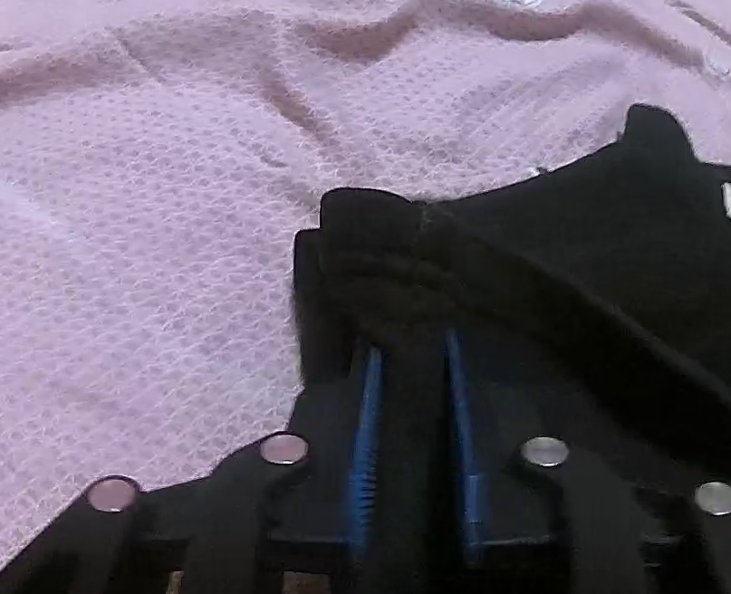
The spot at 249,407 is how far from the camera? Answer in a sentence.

Its depth is about 5.6 in.

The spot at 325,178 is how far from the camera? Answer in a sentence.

Its depth is about 6.7 in.

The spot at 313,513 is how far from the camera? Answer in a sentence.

Its depth is about 2.9 in.

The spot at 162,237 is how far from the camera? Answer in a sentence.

Its depth is about 6.1 in.

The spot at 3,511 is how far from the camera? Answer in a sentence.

Its depth is about 4.5 in.

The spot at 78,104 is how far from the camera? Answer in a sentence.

Its depth is about 6.6 in.

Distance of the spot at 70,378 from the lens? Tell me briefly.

Close to 5.3 in.

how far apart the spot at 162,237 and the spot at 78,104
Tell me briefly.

Approximately 2.5 in.

